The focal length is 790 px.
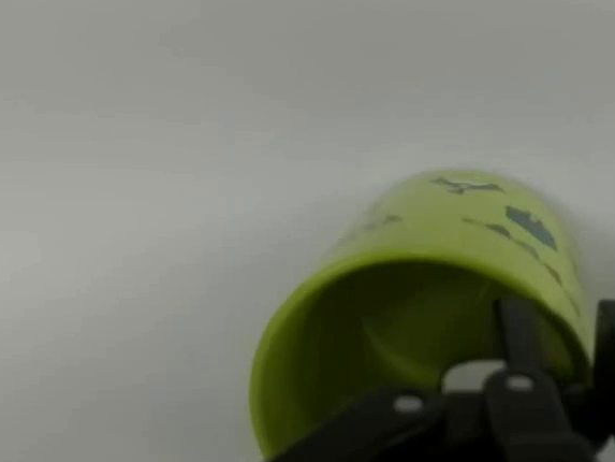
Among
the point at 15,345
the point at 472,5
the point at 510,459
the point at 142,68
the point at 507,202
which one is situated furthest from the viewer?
the point at 15,345

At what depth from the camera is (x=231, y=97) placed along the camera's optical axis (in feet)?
0.913

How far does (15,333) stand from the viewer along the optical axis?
1.068 ft

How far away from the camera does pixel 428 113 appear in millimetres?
261

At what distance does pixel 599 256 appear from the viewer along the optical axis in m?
0.257

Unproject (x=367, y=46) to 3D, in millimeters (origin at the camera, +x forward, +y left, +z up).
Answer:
(261, -20, 61)

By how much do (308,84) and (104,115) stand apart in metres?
0.075

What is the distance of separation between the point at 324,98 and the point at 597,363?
14.6 centimetres

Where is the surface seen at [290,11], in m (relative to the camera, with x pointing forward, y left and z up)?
(0.266, 0.005, 0.072)

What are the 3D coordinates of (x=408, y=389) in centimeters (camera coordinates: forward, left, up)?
(12.2, -1.6, -2.5)

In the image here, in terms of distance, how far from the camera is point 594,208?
254 mm

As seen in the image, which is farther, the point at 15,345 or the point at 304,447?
the point at 15,345

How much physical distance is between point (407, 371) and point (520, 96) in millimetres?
101

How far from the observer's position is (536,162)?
25.5cm

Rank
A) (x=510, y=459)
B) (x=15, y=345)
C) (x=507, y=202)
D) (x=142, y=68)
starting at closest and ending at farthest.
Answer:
(x=510, y=459), (x=507, y=202), (x=142, y=68), (x=15, y=345)

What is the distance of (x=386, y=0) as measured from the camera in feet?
0.840

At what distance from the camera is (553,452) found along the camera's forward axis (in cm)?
9.7

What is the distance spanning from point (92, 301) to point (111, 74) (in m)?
0.085

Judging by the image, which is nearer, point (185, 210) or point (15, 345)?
point (185, 210)

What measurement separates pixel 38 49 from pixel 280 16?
3.45 inches

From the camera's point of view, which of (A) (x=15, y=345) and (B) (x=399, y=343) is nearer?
(B) (x=399, y=343)

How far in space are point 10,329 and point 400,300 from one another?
15.8 cm

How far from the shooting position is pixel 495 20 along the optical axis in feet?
0.815
